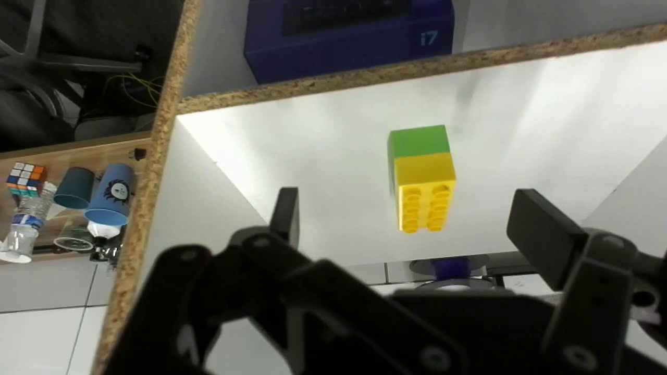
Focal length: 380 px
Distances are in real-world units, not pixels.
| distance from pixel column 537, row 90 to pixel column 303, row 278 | 19 centimeters |
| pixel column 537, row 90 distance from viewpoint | 21 centimeters |
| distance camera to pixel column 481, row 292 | 10 centimeters |
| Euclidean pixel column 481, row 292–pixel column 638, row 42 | 18 centimeters |
